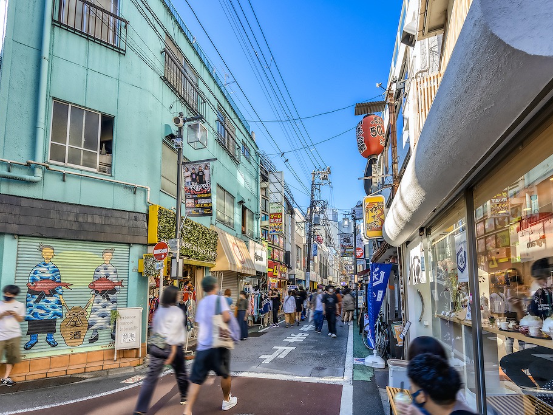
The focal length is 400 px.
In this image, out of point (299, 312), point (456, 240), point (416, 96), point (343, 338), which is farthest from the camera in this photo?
point (299, 312)

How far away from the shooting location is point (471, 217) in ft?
15.9

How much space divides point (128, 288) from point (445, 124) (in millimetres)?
9472

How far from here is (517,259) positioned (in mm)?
4139

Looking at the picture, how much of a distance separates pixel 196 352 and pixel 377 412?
2.90 meters

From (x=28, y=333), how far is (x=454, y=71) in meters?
9.77

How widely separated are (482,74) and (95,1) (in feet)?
39.3

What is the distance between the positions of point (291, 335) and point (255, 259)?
697 cm

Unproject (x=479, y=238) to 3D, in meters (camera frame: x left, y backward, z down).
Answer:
(-2.44, -4.79, 0.37)

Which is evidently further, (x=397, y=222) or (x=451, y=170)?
(x=397, y=222)

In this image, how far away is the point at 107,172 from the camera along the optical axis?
10832 mm

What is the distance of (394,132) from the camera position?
12.6 metres

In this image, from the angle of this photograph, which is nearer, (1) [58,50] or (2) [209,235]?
(1) [58,50]

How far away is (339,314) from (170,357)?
15515 mm

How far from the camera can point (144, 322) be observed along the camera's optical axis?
35.4ft

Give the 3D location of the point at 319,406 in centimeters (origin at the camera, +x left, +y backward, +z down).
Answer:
(-68, -632, 316)

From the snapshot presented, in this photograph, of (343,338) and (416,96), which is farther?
(343,338)

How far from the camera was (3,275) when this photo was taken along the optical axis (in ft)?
28.0

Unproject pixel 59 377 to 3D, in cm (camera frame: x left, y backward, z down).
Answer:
(462, -850, 361)

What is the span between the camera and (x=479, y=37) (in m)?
2.21

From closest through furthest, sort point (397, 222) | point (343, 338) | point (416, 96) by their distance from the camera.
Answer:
1. point (397, 222)
2. point (416, 96)
3. point (343, 338)

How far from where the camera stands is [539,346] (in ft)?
12.3

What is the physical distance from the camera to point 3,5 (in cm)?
1040
